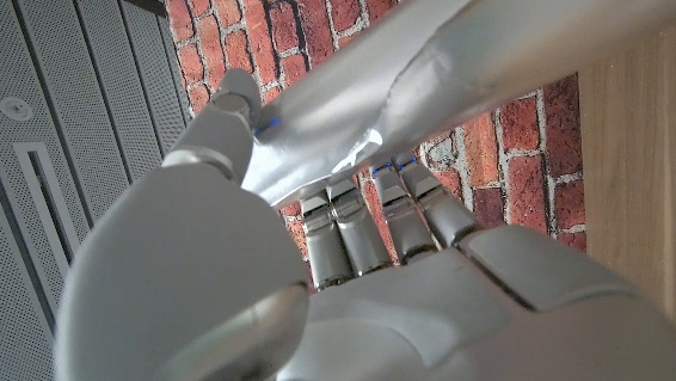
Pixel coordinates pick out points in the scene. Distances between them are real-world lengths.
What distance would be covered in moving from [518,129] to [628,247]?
0.229 metres

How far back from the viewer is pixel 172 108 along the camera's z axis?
4.910 ft

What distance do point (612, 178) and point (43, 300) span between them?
1513 millimetres

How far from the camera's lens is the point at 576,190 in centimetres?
48.1

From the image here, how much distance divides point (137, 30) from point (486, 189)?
5.704 feet

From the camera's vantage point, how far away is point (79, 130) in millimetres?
1073

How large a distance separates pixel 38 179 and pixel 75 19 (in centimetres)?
65.9

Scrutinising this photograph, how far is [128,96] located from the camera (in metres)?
1.287

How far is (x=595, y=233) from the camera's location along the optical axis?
0.456m

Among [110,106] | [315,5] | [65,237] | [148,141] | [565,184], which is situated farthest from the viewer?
[148,141]

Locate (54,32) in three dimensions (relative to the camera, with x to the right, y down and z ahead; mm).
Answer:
(-1107, -563, 1063)

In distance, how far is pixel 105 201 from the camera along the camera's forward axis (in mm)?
1108

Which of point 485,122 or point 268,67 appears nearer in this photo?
point 485,122

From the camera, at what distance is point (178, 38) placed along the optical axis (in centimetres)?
69.1

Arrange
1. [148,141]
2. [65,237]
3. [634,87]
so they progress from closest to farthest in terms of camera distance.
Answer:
[634,87]
[65,237]
[148,141]

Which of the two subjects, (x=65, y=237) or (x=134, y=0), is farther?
(x=134, y=0)

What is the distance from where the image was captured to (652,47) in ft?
1.025

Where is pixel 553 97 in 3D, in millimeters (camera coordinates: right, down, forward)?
(381, -150, 475)

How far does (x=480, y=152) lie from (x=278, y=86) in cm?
45.3

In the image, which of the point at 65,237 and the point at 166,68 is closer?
the point at 65,237

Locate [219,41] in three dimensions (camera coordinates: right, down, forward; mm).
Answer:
(-287, -330, 656)

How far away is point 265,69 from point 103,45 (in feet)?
3.688

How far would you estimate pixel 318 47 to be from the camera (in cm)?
58.3
